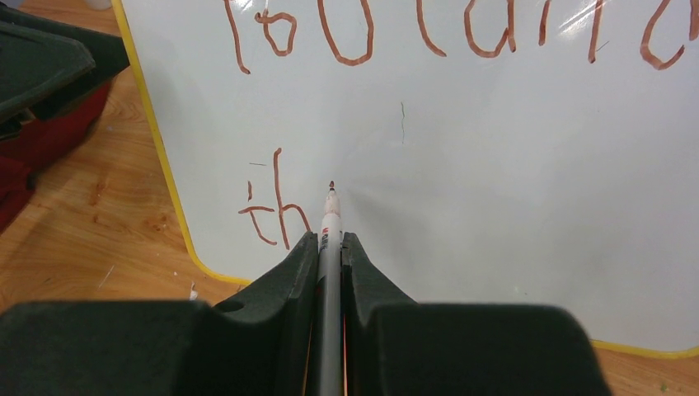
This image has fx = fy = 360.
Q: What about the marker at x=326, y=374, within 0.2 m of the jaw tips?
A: Yep.
